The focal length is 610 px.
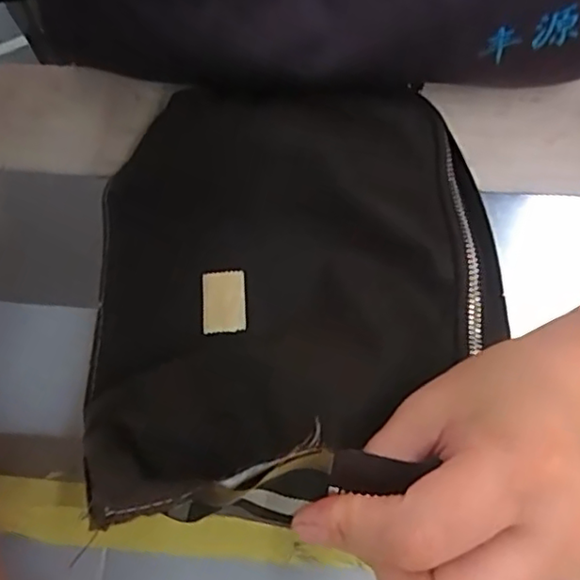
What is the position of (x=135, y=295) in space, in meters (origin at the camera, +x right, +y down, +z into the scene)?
(-0.067, 0.002, 0.266)

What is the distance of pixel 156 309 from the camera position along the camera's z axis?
26.6 centimetres

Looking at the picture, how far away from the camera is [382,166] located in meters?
0.284

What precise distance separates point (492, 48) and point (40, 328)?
0.226 metres

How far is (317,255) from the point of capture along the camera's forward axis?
276 mm

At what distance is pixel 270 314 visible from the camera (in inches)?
10.56

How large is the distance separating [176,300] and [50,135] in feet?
0.411

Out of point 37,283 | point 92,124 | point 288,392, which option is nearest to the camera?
point 288,392

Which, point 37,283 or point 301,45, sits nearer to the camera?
point 301,45

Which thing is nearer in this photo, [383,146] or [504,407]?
[504,407]

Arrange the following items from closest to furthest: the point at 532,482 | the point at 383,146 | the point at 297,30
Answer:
the point at 532,482 < the point at 297,30 < the point at 383,146

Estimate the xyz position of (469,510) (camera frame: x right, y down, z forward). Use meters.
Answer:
(0.045, 0.055, 0.151)

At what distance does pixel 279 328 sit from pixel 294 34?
12.3 centimetres

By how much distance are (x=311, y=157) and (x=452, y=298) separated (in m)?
0.089

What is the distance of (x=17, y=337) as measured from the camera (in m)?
0.271

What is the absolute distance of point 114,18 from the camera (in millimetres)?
269

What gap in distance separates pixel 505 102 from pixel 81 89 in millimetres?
218

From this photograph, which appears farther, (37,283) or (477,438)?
(37,283)

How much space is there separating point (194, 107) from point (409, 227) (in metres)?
0.115

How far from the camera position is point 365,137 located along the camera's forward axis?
0.287 m

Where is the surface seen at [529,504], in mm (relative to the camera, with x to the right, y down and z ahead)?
(60, 54, 154)

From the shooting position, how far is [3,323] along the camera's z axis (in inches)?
10.76

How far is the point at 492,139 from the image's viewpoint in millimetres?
306
